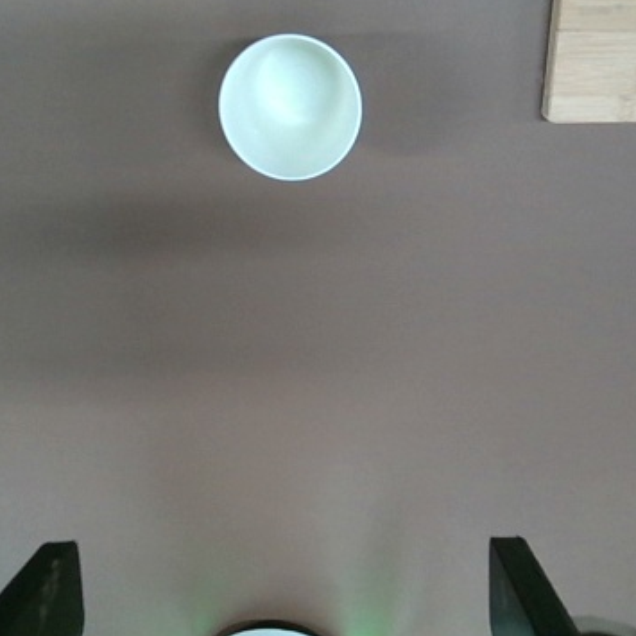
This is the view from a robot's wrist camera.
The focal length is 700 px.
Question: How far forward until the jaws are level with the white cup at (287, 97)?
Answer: 0.247 m.

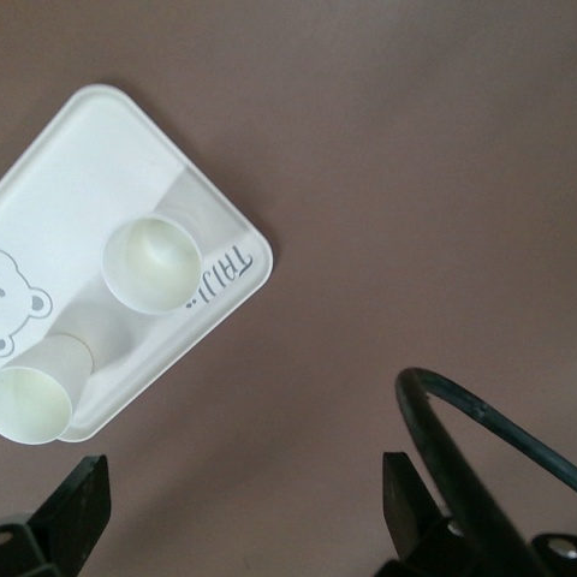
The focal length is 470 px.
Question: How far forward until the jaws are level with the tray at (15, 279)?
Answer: 0.279 m.

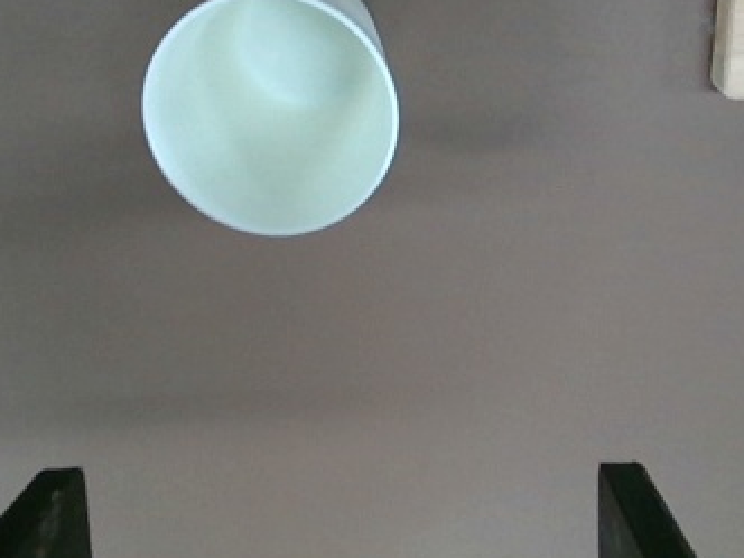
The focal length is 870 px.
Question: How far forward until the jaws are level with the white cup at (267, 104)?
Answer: 0.169 m.

